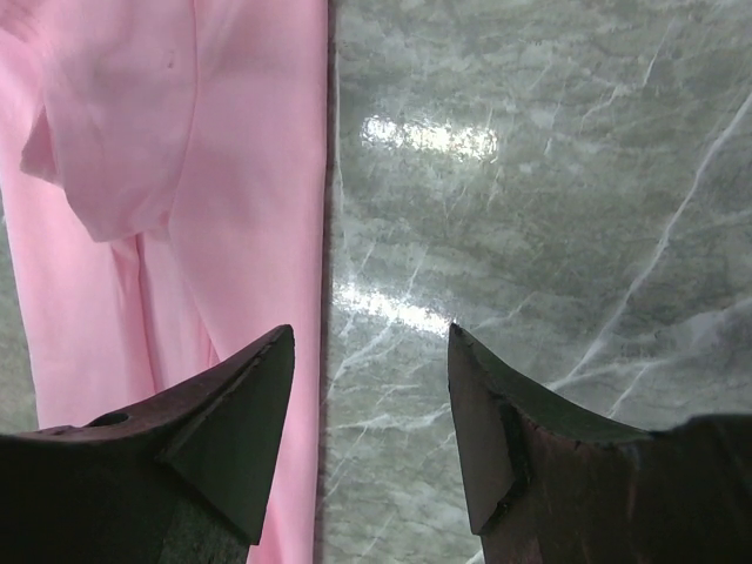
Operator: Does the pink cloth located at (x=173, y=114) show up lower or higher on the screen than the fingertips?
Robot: higher
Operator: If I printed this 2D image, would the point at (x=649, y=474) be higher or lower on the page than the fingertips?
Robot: lower
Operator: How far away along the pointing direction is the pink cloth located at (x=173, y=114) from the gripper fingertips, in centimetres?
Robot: roughly 13.4 cm
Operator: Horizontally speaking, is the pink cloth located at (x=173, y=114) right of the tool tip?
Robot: no
